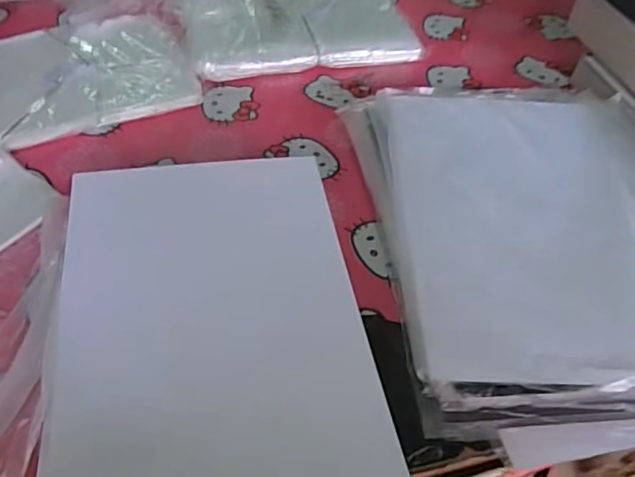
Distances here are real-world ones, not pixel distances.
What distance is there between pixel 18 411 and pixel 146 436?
9.6 centimetres

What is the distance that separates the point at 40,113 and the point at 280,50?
32.4cm

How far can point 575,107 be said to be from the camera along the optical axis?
2.230 feet

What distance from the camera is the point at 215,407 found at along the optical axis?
46.1cm

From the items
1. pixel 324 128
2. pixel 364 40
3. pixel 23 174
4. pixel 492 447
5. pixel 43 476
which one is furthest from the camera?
pixel 364 40

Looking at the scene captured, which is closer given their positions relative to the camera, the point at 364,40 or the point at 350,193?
the point at 350,193

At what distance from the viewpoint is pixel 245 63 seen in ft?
2.407

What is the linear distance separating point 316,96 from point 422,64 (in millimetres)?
179

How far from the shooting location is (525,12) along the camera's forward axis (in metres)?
0.956

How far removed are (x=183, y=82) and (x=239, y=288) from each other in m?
0.349

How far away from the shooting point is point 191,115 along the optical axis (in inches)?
27.28

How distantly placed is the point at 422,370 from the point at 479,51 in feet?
1.934

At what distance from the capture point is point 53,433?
38.1cm

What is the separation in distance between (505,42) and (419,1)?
0.571ft

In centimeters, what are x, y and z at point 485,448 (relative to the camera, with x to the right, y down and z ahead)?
(13.4, 16.8, 43.8)

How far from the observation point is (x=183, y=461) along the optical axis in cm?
43.3

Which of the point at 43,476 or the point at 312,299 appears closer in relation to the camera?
the point at 43,476

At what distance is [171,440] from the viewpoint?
1.423 ft

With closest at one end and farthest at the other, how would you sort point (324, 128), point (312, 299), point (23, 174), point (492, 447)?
point (492, 447) → point (312, 299) → point (23, 174) → point (324, 128)

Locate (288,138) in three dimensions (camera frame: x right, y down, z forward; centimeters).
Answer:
(-3.6, -12.4, 67.4)

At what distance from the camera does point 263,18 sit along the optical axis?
789mm

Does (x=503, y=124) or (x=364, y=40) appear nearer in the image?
(x=503, y=124)

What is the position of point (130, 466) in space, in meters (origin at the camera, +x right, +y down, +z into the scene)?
(-0.142, 0.173, 0.408)
